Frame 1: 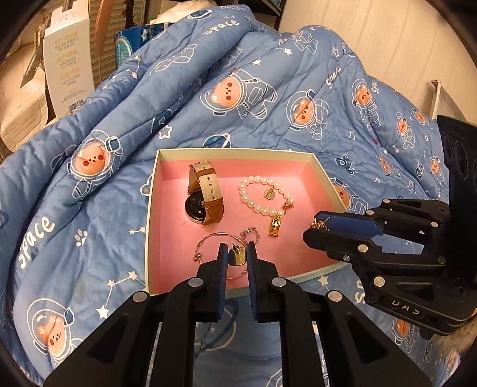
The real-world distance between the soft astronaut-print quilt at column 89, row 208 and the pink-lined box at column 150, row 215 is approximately 10 cm.
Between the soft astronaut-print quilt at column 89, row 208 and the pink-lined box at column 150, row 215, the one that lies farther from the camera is the soft astronaut-print quilt.
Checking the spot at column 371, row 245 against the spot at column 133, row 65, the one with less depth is the spot at column 371, row 245.
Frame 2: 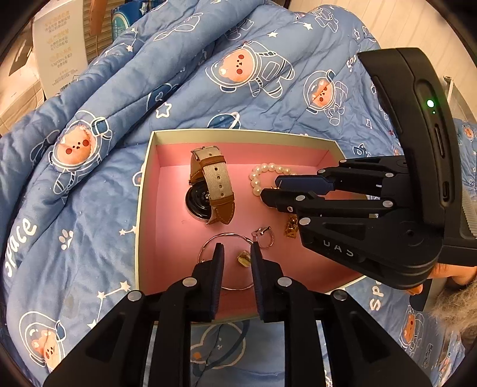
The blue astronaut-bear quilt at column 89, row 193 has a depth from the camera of 14 cm.
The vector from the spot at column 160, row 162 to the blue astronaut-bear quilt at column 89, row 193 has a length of 8 cm.
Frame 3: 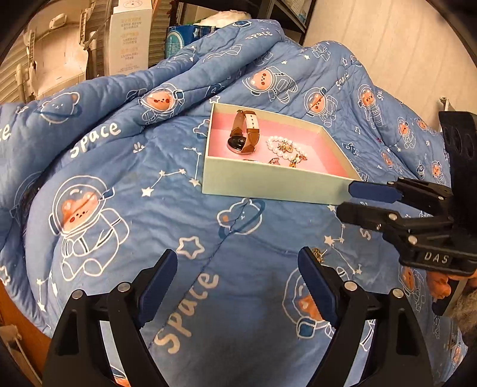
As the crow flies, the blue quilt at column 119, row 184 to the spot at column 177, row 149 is 9 cm.
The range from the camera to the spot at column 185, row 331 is 10 cm.
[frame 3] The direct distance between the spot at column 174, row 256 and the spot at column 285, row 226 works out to 12 cm.
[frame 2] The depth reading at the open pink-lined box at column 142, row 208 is 11 cm.
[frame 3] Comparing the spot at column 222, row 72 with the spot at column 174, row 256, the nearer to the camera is the spot at column 174, row 256.
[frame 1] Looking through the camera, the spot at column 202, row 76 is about 25 cm away.
